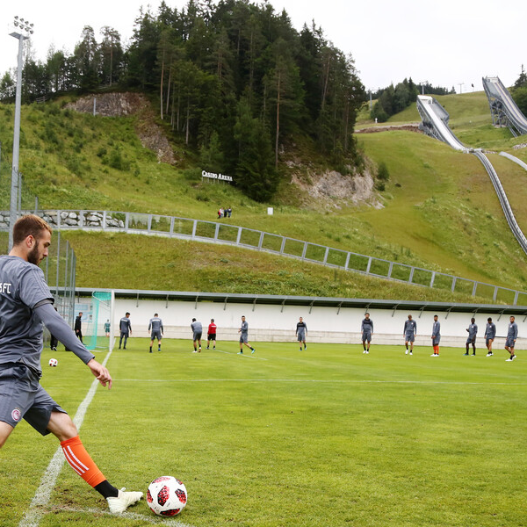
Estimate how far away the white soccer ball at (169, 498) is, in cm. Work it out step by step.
Edges: (146, 496), (187, 496)
True size ~ 30.8 cm
Size in pixels = 187 - 146 = 41 px
Focal length ~ 650 px
Distance from the camera = focal length * true size / size in pixels = 650 * 30.8 / 41 = 488.3 cm
